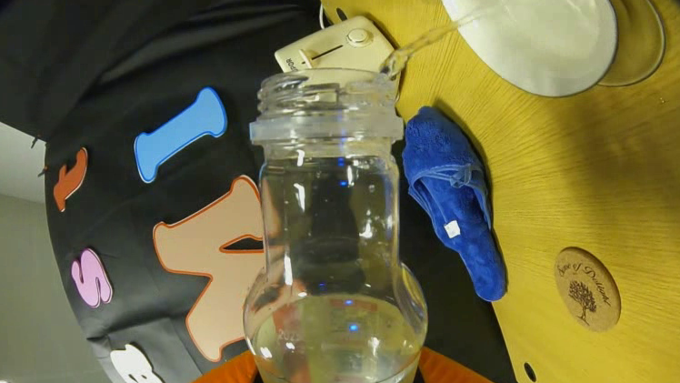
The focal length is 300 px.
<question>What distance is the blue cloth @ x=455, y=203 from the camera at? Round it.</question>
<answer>The distance between the lens and the blue cloth @ x=455, y=203 is 33 cm.</answer>
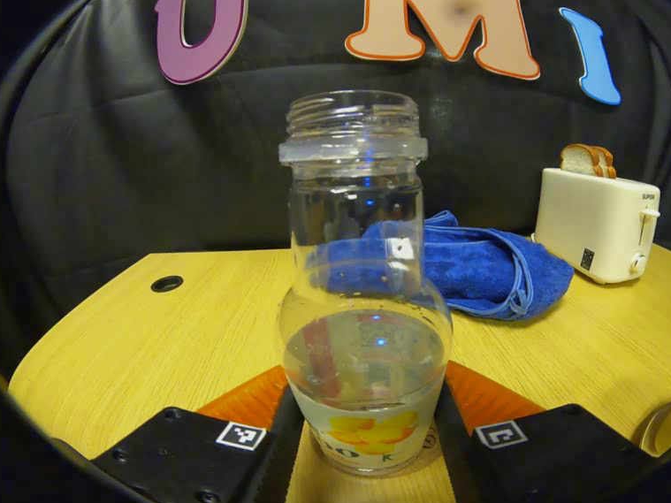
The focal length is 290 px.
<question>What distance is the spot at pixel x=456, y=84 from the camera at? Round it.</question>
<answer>The distance between the lens and the spot at pixel x=456, y=84 is 33 cm.</answer>
